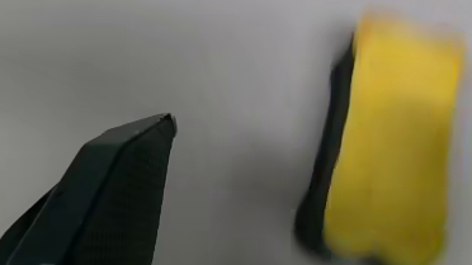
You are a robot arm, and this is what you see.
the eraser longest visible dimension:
7.7 centimeters
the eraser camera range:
14.6 centimeters
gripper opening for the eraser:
4.2 centimeters
